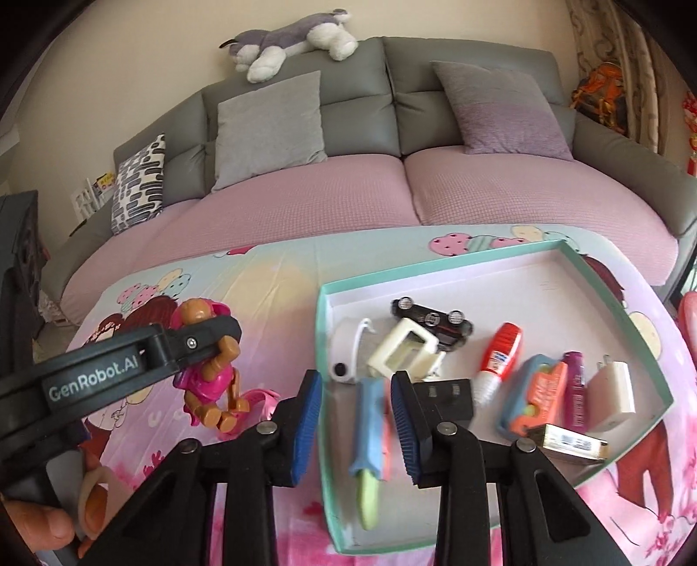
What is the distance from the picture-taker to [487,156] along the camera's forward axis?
570 millimetres

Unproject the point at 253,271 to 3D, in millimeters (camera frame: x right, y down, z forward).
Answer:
(-140, -51, 354)

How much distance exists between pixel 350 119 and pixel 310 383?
914mm

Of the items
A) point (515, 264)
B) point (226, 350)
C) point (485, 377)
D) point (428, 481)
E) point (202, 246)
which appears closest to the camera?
point (428, 481)

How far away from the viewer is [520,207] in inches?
15.23

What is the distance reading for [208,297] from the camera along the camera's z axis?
13.10 inches

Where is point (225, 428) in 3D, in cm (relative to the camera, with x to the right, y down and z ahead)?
(-6.9, 6.5, 12.2)

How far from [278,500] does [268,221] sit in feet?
1.53

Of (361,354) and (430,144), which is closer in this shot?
(361,354)

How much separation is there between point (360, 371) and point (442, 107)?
88.6 centimetres

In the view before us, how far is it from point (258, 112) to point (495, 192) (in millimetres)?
759

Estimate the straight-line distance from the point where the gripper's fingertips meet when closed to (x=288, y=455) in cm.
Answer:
6.2

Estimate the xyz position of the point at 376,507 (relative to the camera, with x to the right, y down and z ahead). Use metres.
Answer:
(0.014, 0.122, 0.130)

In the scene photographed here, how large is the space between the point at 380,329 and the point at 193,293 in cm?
28.6

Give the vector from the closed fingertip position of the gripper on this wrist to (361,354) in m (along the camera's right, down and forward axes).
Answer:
(0.006, 0.003, 0.098)

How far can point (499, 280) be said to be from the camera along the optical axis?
0.25m

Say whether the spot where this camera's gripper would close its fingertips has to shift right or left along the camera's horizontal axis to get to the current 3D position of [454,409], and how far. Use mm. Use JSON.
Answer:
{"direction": "right", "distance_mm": 55}

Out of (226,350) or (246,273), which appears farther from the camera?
(246,273)

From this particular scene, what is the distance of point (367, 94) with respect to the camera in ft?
2.41

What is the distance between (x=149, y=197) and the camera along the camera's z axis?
79.9cm

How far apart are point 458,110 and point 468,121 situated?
0.06m

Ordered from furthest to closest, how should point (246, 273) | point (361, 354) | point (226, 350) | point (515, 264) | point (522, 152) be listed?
point (522, 152) > point (246, 273) > point (515, 264) > point (361, 354) > point (226, 350)

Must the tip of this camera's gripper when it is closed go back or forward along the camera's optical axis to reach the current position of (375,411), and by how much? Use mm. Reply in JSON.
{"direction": "forward", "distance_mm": 23}

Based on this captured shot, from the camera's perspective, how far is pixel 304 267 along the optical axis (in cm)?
33.6

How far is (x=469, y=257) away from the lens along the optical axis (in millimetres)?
252

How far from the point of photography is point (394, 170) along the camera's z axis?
66.2 cm

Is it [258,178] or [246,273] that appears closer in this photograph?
[246,273]
